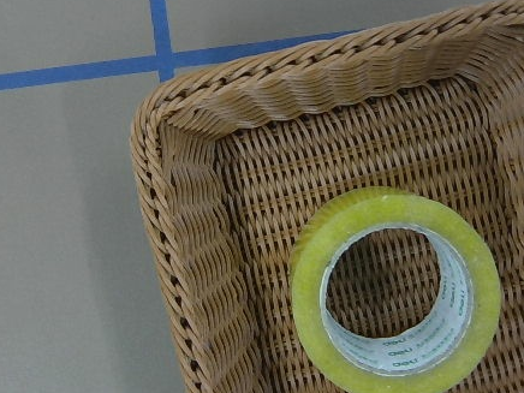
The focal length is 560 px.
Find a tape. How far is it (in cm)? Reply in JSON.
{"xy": [409, 367], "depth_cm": 31.0}
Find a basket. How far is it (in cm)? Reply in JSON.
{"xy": [466, 108], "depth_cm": 34.8}
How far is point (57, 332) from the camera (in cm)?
35.7
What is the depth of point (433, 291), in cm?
35.1
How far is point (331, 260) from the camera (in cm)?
29.8
